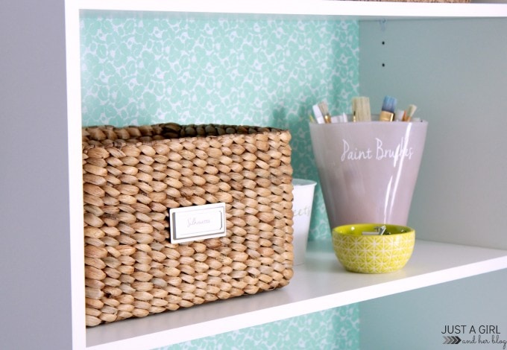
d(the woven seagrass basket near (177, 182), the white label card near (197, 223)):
0.2 ft
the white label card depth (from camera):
5.0 ft
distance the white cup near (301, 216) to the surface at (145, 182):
1.3 ft
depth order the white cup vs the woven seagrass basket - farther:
the white cup
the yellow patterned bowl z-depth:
5.6 ft
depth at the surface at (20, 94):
4.5 ft
